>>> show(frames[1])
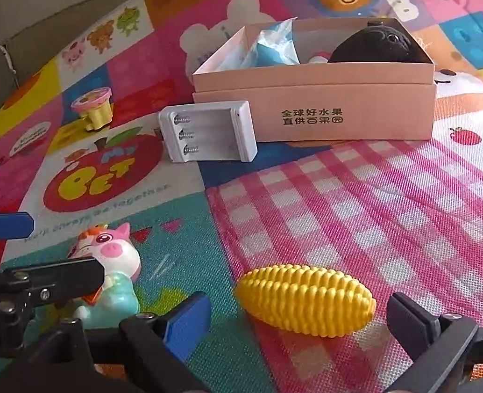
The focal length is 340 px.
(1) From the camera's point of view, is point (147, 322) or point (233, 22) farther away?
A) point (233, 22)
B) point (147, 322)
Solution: A)
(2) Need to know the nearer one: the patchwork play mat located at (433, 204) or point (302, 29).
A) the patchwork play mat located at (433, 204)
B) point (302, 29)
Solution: A)
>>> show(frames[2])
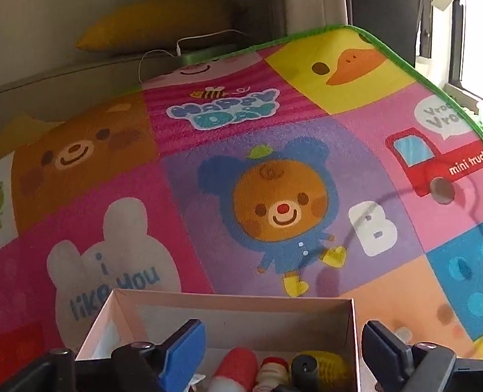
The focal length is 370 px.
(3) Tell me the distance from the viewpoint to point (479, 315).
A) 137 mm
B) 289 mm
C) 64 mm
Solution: B)
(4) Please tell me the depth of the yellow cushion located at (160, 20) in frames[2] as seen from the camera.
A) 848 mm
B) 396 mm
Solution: A)
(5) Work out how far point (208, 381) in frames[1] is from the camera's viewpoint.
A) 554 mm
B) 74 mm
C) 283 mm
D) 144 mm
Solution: D)
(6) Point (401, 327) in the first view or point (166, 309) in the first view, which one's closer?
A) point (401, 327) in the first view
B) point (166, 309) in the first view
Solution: A)
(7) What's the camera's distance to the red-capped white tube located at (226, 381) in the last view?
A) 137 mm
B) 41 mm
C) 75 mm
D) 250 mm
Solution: D)
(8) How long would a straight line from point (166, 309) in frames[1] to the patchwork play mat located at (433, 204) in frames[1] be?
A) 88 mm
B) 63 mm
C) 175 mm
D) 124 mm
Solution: C)
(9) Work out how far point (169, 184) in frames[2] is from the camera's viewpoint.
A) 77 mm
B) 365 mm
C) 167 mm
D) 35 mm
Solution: B)
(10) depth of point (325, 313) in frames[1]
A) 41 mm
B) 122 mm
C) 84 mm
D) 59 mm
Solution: B)
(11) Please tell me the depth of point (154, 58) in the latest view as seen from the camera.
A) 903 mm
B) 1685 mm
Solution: A)
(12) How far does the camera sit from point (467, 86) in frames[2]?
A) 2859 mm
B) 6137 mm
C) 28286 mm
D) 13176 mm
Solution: A)
